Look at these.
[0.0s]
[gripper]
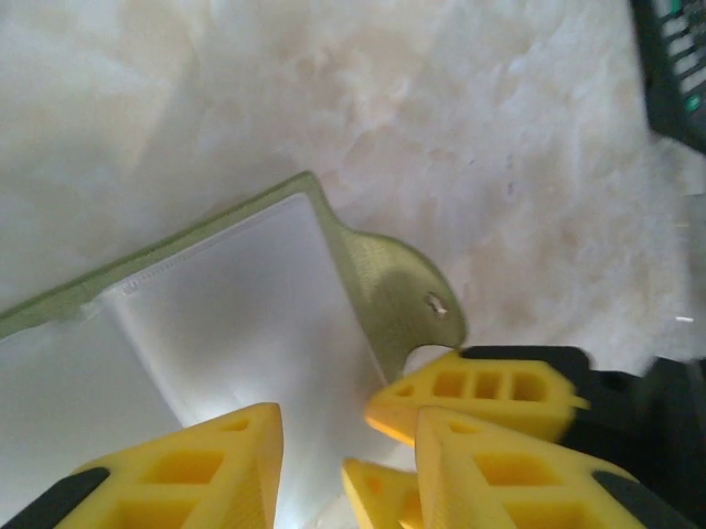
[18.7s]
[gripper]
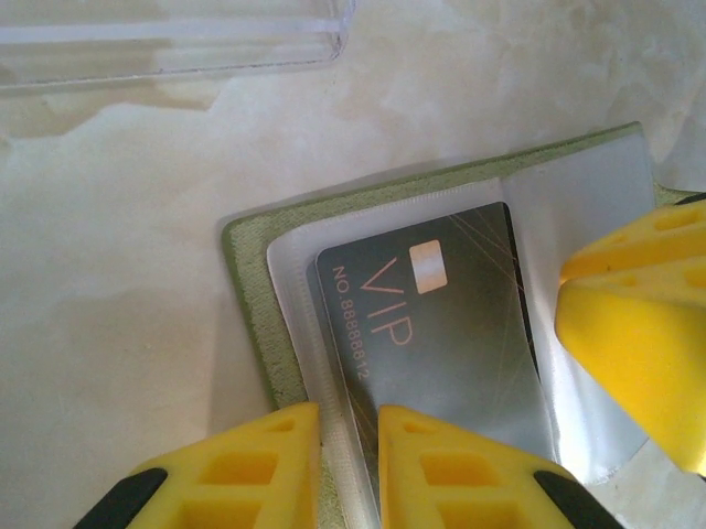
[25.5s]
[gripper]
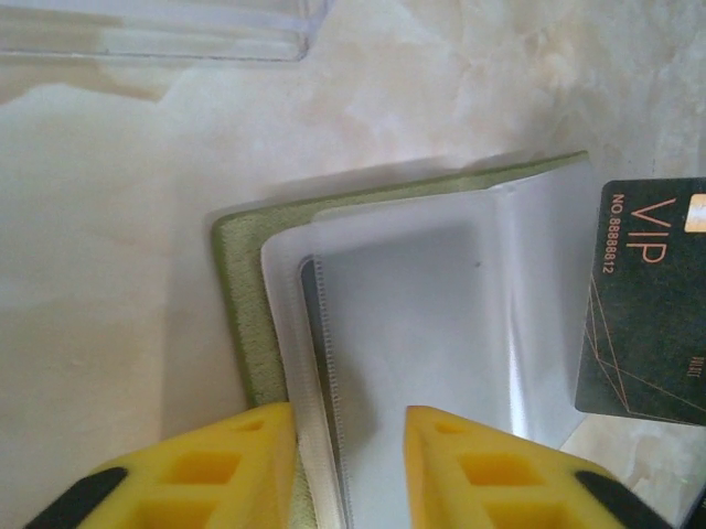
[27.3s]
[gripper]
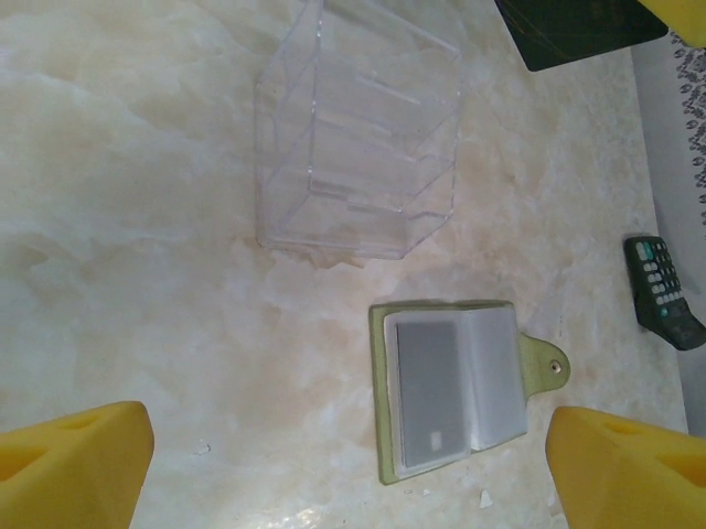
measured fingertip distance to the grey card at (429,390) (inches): 7.7
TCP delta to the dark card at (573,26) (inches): right: 3.6, up: 3.3, forward: 5.2
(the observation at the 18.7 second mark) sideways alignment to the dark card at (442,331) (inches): right: 0.9
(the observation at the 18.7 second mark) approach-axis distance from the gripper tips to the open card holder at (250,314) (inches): 0.3
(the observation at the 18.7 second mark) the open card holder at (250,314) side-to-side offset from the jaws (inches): left: 0.8
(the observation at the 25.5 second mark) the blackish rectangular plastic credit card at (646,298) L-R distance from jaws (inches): right: 3.5
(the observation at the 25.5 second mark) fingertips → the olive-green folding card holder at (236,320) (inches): 1.3
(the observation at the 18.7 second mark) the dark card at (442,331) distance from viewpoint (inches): 4.1
